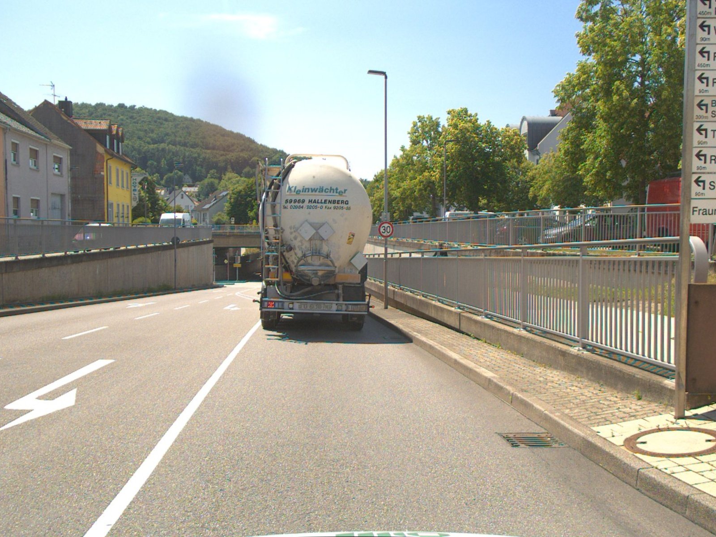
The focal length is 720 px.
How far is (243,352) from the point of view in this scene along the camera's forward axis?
12.6m

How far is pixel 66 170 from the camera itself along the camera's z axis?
2038 inches

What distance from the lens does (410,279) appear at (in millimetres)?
23794

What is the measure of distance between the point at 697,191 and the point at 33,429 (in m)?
6.08

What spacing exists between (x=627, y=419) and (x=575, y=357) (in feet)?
8.40

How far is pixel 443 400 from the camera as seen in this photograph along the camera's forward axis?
8.30 m

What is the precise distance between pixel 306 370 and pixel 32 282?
57.3ft

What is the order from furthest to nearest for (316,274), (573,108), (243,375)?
(573,108)
(316,274)
(243,375)

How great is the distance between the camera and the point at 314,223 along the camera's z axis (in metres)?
15.2

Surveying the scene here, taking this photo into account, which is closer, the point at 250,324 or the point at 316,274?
the point at 316,274

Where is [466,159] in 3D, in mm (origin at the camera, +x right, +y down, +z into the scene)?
(5865, -5609, 38961)

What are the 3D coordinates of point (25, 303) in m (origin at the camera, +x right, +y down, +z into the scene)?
(-11.09, 1.10, 24.01)

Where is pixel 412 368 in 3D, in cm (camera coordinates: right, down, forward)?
(81, 143, 1081)

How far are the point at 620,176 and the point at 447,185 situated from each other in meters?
16.9

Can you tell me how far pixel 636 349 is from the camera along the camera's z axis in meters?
7.71

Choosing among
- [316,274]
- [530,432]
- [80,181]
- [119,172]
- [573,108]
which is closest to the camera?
[530,432]

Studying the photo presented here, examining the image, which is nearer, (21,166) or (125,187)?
(21,166)

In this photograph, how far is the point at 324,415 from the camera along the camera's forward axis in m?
7.37

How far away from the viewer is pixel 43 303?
25692 millimetres

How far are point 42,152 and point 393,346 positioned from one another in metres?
39.5

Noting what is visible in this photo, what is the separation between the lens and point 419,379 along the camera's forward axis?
32.4 ft

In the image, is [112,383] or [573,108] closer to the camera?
[112,383]

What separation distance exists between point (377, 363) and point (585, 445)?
19.1 ft
